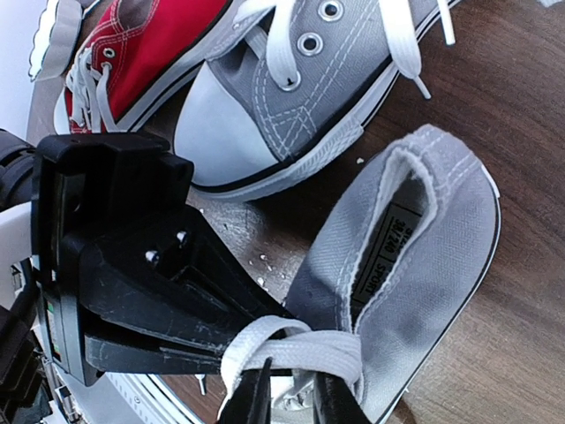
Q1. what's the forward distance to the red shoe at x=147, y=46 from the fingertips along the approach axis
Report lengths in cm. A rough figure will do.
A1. Roughly 12 centimeters

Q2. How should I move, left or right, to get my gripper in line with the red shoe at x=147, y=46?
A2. Left

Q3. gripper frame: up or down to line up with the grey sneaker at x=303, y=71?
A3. Up

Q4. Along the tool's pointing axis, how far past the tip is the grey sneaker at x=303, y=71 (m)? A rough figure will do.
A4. Roughly 0.05 meters

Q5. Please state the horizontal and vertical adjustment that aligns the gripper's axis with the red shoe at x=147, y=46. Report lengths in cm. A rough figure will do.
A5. 9 centimeters to the left; 12 centimeters up

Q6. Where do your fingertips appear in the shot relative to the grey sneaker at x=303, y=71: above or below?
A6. Below

